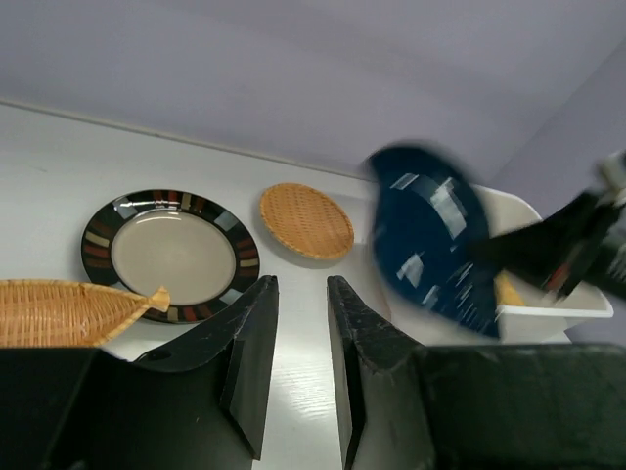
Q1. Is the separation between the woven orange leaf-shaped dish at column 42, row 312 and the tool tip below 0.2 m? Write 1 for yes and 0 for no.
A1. 0

